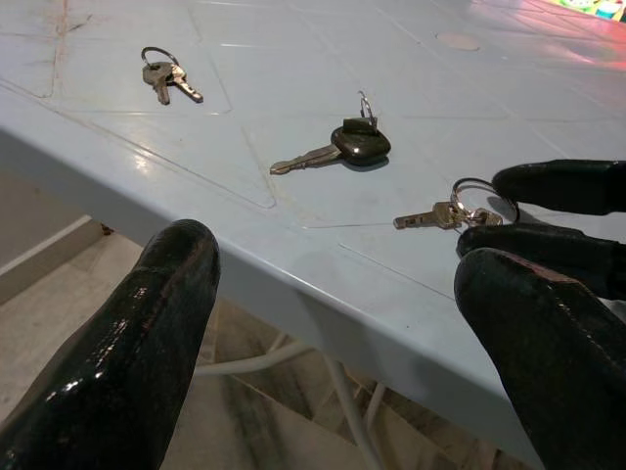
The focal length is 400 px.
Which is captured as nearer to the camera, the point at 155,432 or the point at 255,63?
the point at 155,432

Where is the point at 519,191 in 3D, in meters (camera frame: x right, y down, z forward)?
(0.119, -0.024, 0.232)

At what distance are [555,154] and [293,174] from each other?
0.667ft

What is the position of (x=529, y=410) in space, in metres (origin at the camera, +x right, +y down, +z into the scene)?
(0.041, 0.034, 0.076)

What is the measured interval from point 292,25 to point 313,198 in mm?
269

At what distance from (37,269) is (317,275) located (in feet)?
3.36

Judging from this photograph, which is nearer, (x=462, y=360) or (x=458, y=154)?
(x=462, y=360)

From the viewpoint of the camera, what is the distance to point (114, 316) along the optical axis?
62mm

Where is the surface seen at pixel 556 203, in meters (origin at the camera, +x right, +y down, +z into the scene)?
(0.134, -0.016, 0.221)

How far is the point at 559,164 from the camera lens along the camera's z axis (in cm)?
21.4

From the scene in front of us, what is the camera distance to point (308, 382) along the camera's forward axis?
2.977 feet

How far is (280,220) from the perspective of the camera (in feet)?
0.68

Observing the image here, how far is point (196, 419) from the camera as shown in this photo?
0.83m

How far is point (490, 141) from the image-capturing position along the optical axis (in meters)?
0.30

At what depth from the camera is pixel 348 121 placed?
0.26 metres

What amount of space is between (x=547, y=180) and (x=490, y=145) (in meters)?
0.08

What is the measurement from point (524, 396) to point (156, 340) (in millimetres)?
70

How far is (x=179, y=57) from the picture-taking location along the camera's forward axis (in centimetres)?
32.3

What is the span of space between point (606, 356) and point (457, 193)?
19.4 cm

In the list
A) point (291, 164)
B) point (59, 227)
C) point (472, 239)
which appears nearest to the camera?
point (472, 239)

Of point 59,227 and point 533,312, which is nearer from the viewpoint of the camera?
point 533,312

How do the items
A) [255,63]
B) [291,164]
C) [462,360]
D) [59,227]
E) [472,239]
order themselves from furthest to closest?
[59,227]
[255,63]
[291,164]
[472,239]
[462,360]

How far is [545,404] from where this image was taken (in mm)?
72
